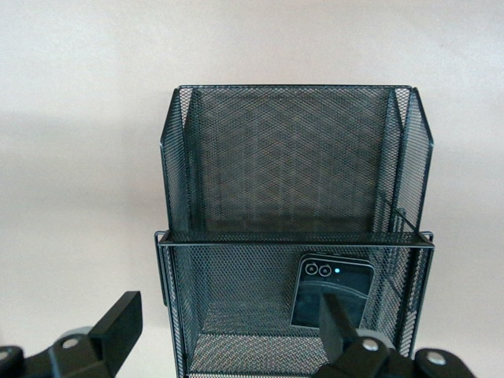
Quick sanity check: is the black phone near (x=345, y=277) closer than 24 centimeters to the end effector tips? yes
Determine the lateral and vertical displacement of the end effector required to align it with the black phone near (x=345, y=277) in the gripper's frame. right by 10.1 centimeters and down by 4.1 centimeters
